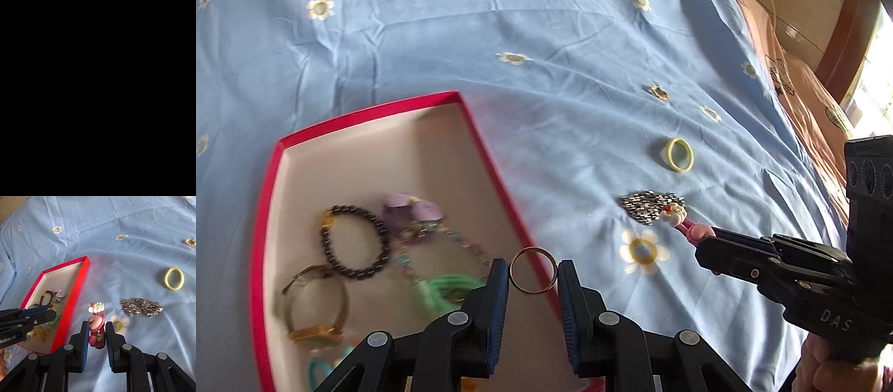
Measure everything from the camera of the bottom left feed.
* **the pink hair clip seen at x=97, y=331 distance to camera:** 4 in.
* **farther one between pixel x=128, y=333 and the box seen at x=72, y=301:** The box seen at x=72, y=301.
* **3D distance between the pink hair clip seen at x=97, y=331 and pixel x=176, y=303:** 5 in.
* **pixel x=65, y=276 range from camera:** 14 in.
